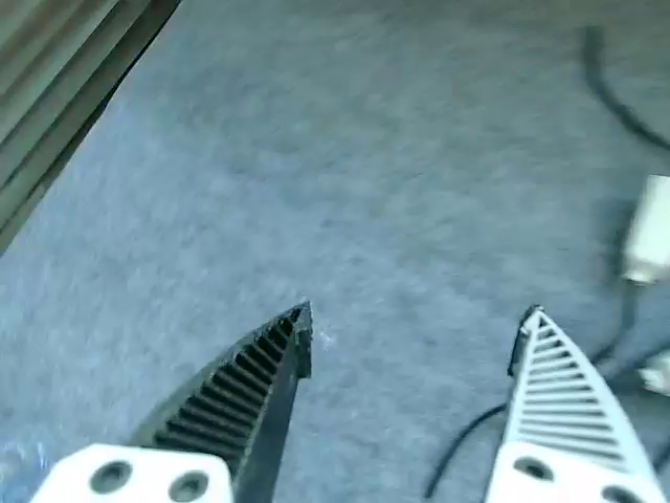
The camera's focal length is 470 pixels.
point <631, 441> or point <412, 410> nearer to camera
Tell me briefly.
Answer:
Of point <631, 441> and point <412, 410>, the camera is closer to point <631, 441>.
Pick the nearer of point <439, 122> and point <565, 469>. Tell me briefly.
Answer:
Between point <439, 122> and point <565, 469>, the lens is nearest to point <565, 469>.
Looking at this photo, what's the depth of point <232, 274>? Tell me briefly.
Answer:
The range from the camera to point <232, 274> is 317 mm.
Which of point <53, 269> or point <583, 226> is the shorter distance from the camera? Tell me briefly.
Answer:
Between point <53, 269> and point <583, 226>, the one more in the foreground is point <583, 226>.
